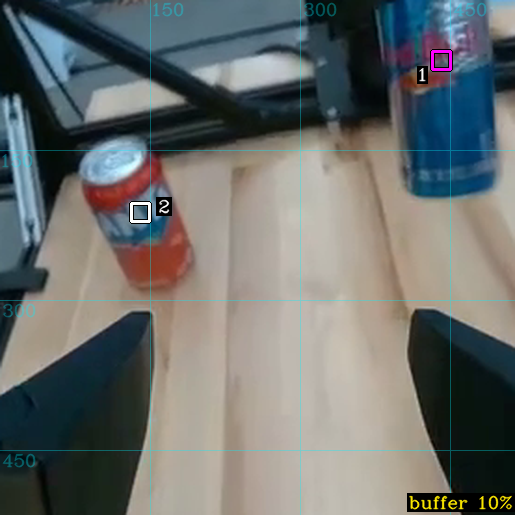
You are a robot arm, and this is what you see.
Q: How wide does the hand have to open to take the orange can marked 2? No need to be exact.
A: The real width of the orange can marked 2 is roughly 6 centimeters.
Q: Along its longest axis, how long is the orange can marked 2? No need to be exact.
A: The length of the orange can marked 2 is about 13 centimeters.
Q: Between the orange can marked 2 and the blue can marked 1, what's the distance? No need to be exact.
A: The blue can marked 1 lies at a distance from the orange can marked 2 of about 25 centimeters.
